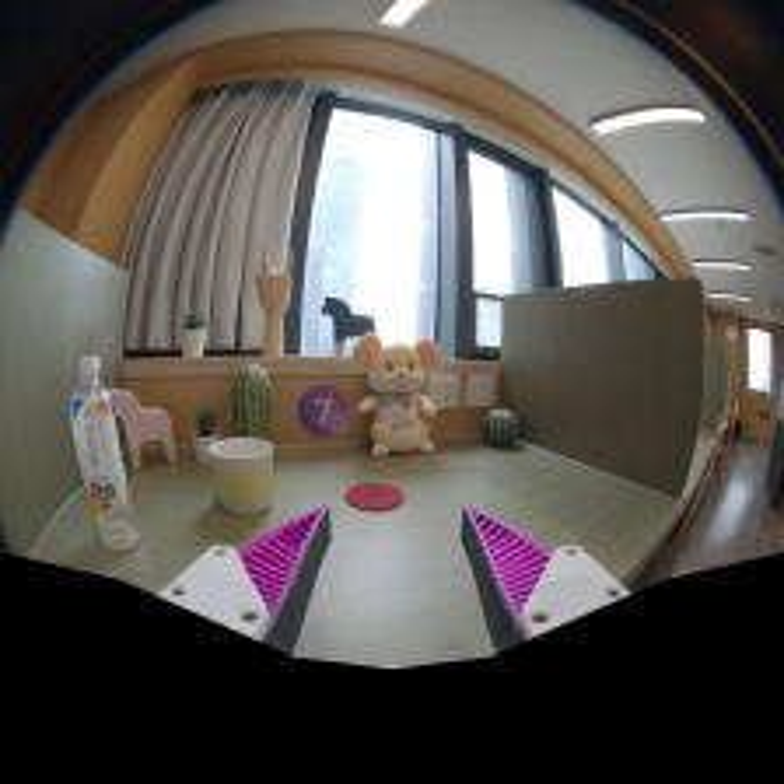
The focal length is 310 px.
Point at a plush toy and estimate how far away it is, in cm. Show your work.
Pixel: (397, 372)
Opposite edges: (397, 344), (397, 449)
Span in pixels = 449 - 344 = 105 px
Real span ≈ 22.1 cm
Depth = focal length × real span / span in pixels = 310 × 22.1 / 105 = 65.2 cm
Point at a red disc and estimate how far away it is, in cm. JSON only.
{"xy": [372, 495], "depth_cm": 44.8}
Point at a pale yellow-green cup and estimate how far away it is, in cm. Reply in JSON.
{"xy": [239, 467], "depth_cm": 33.8}
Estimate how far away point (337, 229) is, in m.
1.207
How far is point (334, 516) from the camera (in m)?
0.383
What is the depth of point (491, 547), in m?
0.107
